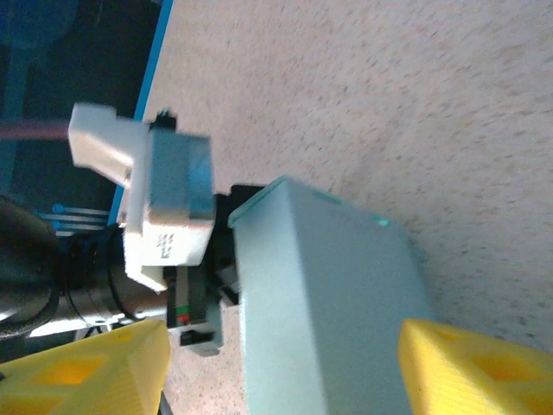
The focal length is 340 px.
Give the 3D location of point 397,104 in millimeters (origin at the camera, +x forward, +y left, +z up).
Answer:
(243, -87, 77)

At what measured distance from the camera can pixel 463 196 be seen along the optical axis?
0.205 meters

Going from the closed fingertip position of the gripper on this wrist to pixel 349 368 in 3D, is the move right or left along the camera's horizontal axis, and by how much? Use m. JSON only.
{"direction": "right", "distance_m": 0.024}

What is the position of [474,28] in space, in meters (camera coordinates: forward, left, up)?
(0.209, -0.123, 0.114)

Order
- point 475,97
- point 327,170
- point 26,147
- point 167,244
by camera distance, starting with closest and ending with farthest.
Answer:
1. point 167,244
2. point 475,97
3. point 327,170
4. point 26,147

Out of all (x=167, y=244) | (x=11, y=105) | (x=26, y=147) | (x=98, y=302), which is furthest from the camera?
(x=26, y=147)

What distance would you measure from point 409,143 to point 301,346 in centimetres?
17.1

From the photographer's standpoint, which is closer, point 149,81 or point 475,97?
point 475,97

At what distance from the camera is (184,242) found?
0.124 metres

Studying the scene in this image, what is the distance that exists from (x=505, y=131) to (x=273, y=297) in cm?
16.5

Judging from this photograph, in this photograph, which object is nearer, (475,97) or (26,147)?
(475,97)

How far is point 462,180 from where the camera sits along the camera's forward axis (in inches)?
8.12

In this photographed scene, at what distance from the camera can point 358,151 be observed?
26.4 centimetres

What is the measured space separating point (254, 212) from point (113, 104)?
1.988ft

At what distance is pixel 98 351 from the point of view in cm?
7.3

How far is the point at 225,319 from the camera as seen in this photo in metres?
0.367

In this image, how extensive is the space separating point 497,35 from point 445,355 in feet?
0.689

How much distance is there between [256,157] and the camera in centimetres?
35.7

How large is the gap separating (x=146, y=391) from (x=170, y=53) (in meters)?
0.568

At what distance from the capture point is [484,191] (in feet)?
0.647

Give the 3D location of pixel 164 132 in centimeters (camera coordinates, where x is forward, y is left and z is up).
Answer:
(12.6, 4.2, 2.9)

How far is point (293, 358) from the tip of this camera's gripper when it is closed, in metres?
0.030

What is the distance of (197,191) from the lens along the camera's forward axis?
4.64 inches

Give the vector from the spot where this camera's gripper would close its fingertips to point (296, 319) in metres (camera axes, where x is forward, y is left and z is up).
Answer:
(0.028, -0.005, -0.004)

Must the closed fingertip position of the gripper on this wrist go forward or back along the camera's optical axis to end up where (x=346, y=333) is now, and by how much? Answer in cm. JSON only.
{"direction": "forward", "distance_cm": 3.2}

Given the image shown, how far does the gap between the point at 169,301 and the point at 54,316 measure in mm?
75

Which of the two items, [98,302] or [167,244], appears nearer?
[167,244]
